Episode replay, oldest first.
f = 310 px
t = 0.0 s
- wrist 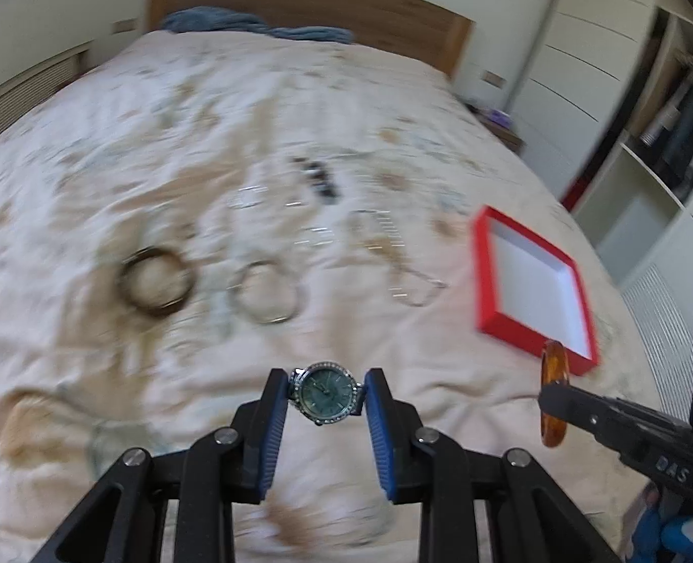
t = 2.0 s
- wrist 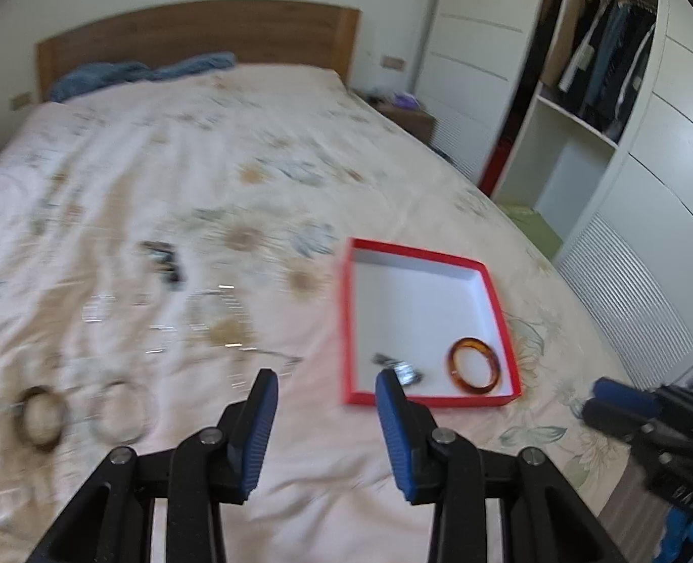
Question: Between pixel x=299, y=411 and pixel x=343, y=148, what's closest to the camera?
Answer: Pixel x=299, y=411.

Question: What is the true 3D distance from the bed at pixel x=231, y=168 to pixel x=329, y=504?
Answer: About 57.7 cm.

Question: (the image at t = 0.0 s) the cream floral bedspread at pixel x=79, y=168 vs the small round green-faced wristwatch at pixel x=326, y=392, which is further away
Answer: The cream floral bedspread.

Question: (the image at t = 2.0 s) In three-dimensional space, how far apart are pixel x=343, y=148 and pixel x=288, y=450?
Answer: About 67.7 cm.

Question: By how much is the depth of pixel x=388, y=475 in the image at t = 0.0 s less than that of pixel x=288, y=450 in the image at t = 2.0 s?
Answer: 17.7 cm.

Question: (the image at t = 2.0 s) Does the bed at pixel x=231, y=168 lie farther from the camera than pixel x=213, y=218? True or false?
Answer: True.

